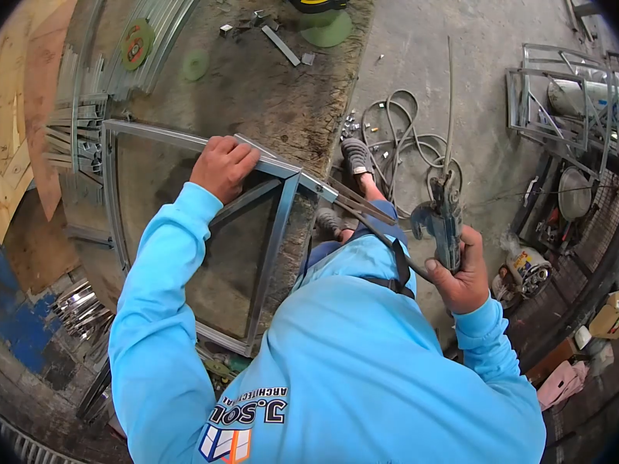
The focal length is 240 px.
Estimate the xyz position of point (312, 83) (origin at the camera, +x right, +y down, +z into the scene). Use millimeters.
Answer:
(5, -259, 358)

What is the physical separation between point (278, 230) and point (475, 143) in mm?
1060

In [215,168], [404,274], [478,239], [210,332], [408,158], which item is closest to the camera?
[478,239]

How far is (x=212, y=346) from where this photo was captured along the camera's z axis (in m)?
0.881

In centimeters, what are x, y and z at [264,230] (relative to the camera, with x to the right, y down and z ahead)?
(-10.0, -0.3, 52.3)

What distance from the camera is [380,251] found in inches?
19.61

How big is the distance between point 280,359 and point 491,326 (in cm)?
29.2

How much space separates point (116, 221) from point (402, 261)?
31.35 inches

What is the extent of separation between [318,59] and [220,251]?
1.585 feet

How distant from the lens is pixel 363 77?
2.940 feet

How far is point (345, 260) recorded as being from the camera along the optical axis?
0.513 meters

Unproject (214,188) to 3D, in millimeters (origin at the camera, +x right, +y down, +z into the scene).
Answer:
(-147, -68, 343)

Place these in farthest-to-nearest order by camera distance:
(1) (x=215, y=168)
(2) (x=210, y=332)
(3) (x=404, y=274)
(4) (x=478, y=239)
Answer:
(2) (x=210, y=332)
(3) (x=404, y=274)
(1) (x=215, y=168)
(4) (x=478, y=239)

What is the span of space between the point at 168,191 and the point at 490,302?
0.700 m

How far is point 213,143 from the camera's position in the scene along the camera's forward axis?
342mm

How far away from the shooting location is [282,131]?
411 mm

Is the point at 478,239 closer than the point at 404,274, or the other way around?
the point at 478,239

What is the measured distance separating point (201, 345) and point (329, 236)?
84.9cm

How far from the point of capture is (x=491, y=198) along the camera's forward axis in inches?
38.60

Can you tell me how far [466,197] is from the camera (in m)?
1.053

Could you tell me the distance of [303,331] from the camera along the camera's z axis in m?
0.295

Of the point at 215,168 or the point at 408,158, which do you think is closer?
the point at 215,168
